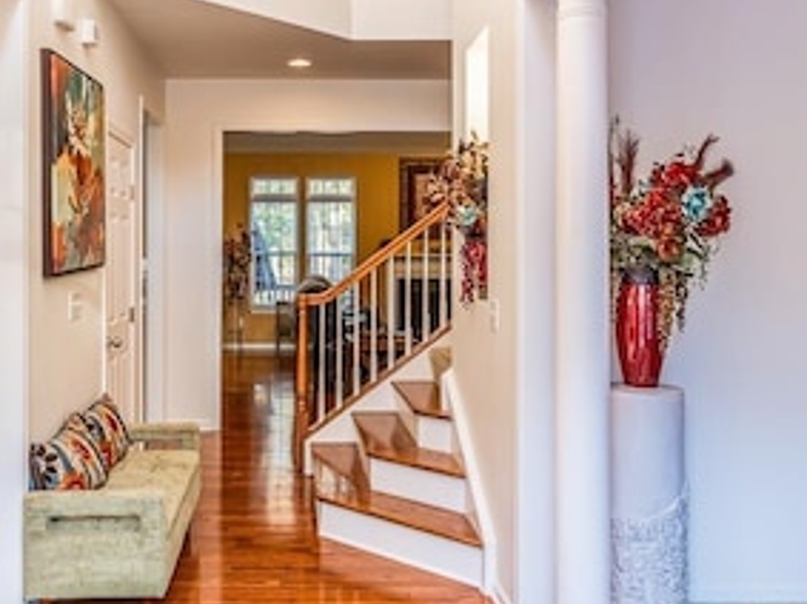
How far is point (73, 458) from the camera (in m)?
3.413
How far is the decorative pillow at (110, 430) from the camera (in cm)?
402.0
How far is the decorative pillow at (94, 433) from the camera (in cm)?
377.3
